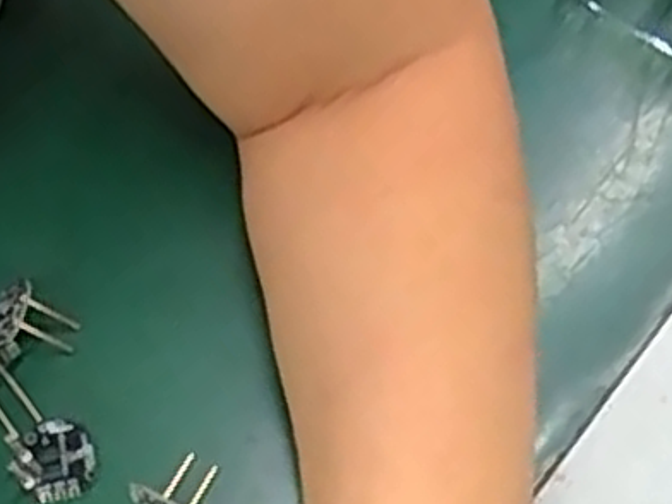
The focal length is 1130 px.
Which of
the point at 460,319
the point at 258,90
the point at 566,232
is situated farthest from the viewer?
the point at 566,232

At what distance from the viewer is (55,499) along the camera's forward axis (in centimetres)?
32.5

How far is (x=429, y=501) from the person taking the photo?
27.2cm

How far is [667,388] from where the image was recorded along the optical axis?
13.57 inches

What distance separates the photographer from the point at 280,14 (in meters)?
0.301

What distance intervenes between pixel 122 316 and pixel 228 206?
4.7 cm

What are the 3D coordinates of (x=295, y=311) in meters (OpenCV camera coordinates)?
(-0.011, 0.017, 0.317)

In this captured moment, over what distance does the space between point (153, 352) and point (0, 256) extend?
0.058 meters

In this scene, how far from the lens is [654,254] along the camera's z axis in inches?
14.42

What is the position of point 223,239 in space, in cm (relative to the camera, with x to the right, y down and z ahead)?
(-3.5, -0.4, 35.1)

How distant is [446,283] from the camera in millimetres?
292

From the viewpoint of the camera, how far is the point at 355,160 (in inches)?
12.02

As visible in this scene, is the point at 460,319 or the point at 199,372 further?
the point at 199,372

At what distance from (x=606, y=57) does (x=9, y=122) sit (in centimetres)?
20.6

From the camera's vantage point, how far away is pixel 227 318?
344mm

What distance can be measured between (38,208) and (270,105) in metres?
0.085

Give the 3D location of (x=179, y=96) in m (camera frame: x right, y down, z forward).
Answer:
(-0.050, -0.049, 0.356)

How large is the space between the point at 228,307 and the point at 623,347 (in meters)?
0.122

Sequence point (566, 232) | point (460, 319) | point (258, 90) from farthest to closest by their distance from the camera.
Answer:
point (566, 232)
point (258, 90)
point (460, 319)

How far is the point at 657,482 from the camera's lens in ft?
1.090

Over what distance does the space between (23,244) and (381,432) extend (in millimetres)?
141

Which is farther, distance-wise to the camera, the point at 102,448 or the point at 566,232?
the point at 566,232

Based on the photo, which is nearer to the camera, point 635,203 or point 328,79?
point 328,79
